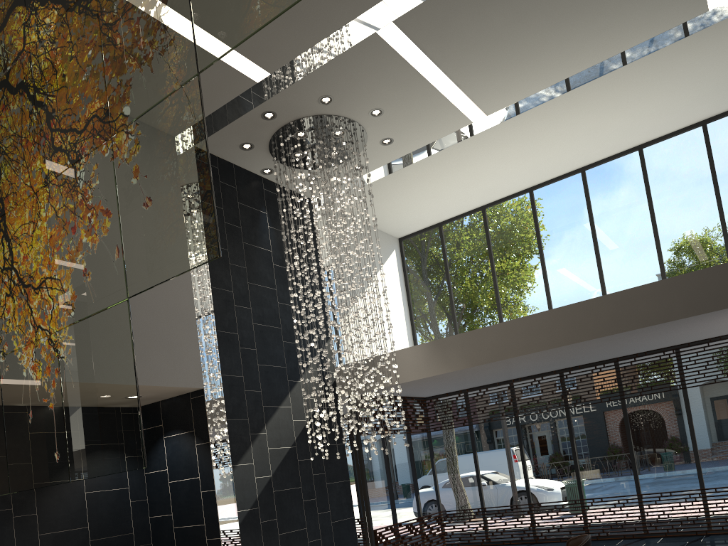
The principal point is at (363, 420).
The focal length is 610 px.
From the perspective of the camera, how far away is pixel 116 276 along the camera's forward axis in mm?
2070

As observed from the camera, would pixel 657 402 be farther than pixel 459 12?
Yes

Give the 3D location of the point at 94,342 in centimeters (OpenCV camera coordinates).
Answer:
(-94, -27, 215)

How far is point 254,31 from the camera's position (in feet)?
5.57

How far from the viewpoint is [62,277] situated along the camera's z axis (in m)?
2.26

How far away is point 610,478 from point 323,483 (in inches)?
179

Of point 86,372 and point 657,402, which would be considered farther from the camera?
point 657,402

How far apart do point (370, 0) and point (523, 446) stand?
274 inches

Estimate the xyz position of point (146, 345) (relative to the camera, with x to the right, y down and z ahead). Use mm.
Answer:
(-2375, -811, 6681)

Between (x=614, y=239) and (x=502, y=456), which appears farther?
(x=502, y=456)

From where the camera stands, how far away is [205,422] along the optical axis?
23.8 ft

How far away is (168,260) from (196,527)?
5.87 meters

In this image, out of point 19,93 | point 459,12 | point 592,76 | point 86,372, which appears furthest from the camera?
point 592,76

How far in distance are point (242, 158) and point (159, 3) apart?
264 inches

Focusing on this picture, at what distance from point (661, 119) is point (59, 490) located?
369 inches

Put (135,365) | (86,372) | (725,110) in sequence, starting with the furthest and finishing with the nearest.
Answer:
(725,110), (86,372), (135,365)

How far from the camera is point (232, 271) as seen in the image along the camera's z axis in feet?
26.1

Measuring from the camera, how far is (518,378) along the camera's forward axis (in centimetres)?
1042

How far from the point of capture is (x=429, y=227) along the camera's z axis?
11.4 m

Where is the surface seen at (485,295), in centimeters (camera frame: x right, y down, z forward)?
(214, -221, 1084)

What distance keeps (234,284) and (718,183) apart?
7.00m

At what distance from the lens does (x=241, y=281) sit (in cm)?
807

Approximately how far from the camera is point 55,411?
2292 mm
